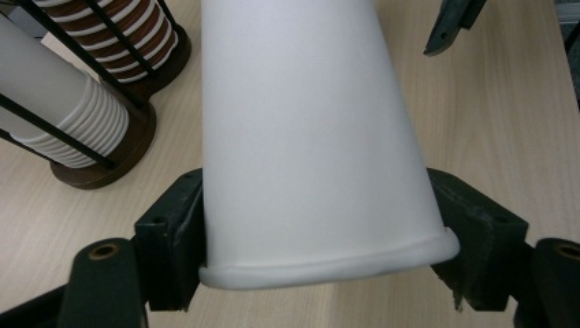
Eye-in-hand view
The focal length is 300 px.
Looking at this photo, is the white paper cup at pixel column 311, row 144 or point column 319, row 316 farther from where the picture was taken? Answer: I think point column 319, row 316.
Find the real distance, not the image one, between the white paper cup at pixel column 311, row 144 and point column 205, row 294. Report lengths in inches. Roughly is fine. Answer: 7 in
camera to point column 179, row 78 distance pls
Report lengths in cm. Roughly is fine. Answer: It's 31 cm away.
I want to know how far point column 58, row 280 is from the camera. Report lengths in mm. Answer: 228 mm or so.
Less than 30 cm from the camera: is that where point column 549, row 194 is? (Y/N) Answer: Y
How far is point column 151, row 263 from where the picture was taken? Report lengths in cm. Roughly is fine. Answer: The camera is 7 cm from point column 151, row 263.
